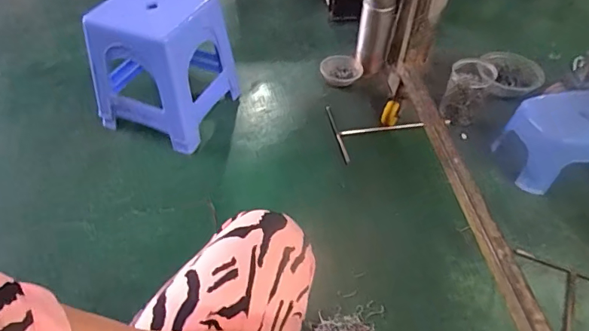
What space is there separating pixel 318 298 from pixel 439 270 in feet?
0.794

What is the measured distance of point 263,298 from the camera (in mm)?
420

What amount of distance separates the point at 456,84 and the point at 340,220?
18.10 inches

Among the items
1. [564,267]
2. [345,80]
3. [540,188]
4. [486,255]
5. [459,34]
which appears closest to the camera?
[486,255]

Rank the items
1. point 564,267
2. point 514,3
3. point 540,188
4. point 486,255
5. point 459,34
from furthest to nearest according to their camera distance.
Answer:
point 514,3 > point 459,34 > point 540,188 > point 564,267 > point 486,255

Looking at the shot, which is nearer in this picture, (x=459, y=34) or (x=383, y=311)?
(x=383, y=311)

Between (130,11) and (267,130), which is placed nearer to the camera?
(130,11)

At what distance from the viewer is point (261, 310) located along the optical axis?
41.9 cm

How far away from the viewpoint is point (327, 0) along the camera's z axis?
151.0 cm

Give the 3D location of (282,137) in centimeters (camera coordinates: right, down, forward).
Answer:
(-3.2, -7.0, 111.6)

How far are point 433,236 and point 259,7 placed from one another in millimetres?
956

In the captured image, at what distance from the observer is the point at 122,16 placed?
0.926 metres

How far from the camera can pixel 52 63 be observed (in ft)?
4.651

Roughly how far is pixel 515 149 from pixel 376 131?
31.1 centimetres

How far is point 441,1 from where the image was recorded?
3.734 ft

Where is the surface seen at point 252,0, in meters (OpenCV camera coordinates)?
(-0.143, -0.562, 1.506)

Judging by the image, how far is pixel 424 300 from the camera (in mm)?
825

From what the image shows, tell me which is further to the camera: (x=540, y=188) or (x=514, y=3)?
(x=514, y=3)

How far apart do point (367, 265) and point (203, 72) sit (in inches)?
27.27

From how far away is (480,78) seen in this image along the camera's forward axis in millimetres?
1122

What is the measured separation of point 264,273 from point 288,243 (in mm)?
38

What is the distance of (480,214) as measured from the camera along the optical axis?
2.501 feet

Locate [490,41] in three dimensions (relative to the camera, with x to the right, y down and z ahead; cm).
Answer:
(63.5, -40.4, 148.1)
